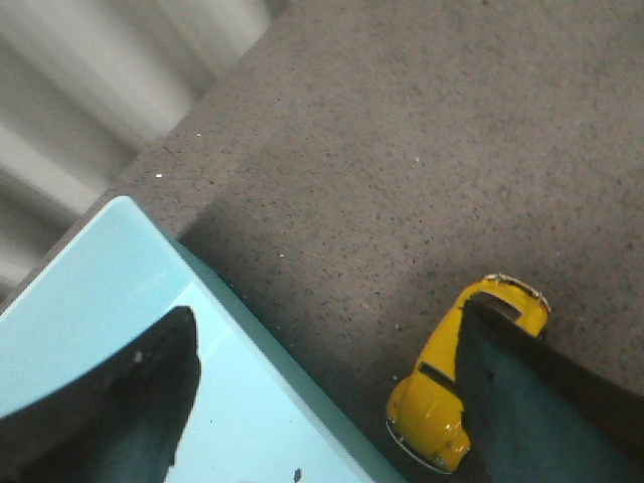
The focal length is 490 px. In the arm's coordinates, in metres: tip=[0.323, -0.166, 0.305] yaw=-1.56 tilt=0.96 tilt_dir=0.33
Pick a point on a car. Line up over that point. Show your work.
Car: at (424, 405)
Where the gripper would land: (439, 441)
Error right in the picture ≈ -0.005 m
Error up in the picture ≈ 0.015 m
Picture right, in the arm's axes = (cos(yaw), sin(yaw)) = (cos(-1.56), sin(-1.56)) = (0.011, -1.000)
Picture up, in the arm's axes = (-sin(yaw), cos(yaw)) = (1.000, 0.011)
Move = error right × picture right + error up × picture up = -0.005 × (0.011, -1.000) + 0.015 × (1.000, 0.011) = (0.015, 0.005) m
Goal = tip + move = (0.323, -0.166) + (0.015, 0.005) = (0.338, -0.161) m
Distance to move = √(0.015² + 0.005²) = 0.016 m
Lined up to begin with (within 0.02 m)? 0.016 < 0.02, so yes
